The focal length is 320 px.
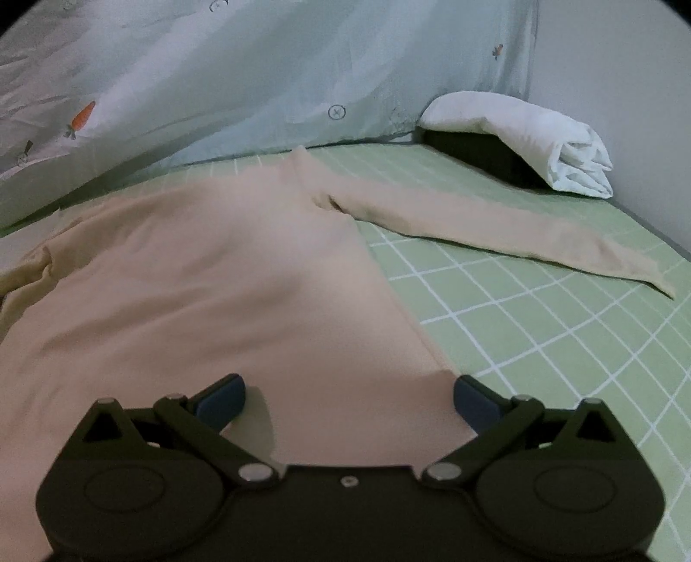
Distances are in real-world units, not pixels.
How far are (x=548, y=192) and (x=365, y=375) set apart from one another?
449 mm

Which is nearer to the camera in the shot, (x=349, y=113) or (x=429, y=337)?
(x=429, y=337)

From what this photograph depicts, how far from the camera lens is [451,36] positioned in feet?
1.47

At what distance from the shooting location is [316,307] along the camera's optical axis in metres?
0.20

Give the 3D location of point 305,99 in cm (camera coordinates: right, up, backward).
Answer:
(-7.8, 33.1, -45.9)

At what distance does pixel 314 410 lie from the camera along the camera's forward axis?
5.72 inches

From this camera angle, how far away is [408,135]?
0.58 meters

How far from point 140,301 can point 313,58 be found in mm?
457

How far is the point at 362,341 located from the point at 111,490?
14.9 centimetres

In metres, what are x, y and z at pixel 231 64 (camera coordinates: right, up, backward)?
(-0.183, 0.357, -0.370)

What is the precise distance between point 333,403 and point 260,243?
0.16 meters

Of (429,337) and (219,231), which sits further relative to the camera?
(219,231)

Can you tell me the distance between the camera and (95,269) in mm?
231

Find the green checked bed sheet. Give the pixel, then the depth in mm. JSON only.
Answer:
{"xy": [540, 311], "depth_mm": 204}

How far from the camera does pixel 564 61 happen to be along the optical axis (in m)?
0.42

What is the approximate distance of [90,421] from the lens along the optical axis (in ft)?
0.20

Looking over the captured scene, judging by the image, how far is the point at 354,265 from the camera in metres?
0.24

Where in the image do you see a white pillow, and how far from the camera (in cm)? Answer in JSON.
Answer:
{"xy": [518, 143], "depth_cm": 35.8}

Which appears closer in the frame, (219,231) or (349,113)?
(219,231)
